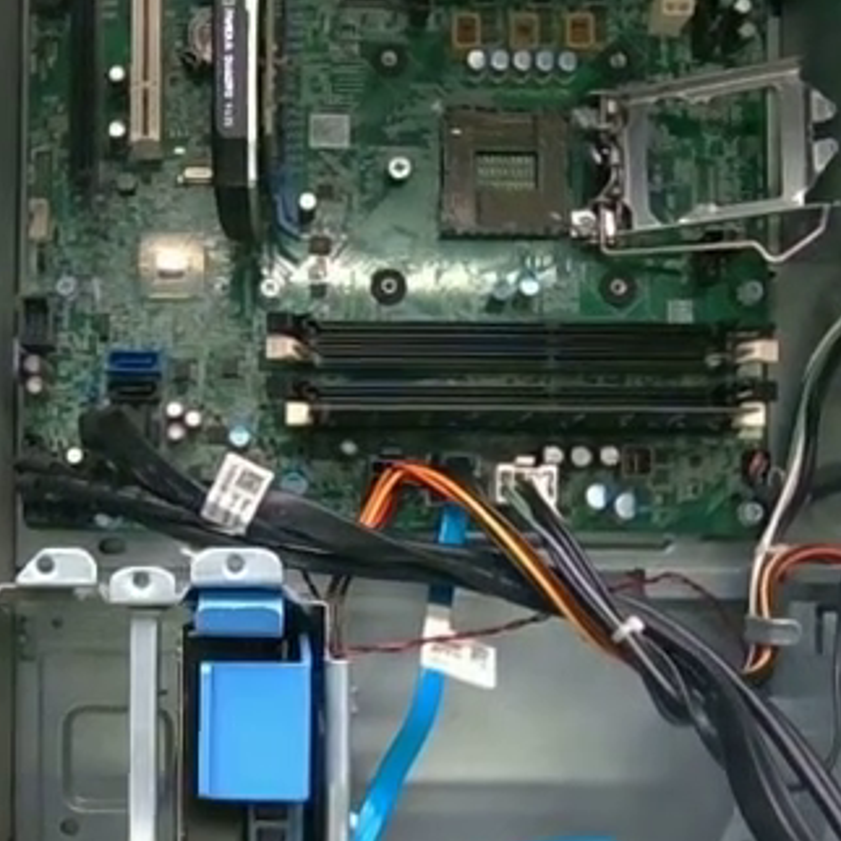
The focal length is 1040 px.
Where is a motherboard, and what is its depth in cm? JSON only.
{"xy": [377, 199], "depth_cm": 33.9}
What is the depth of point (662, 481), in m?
0.337
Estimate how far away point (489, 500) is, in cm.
29.2
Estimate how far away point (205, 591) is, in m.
0.198
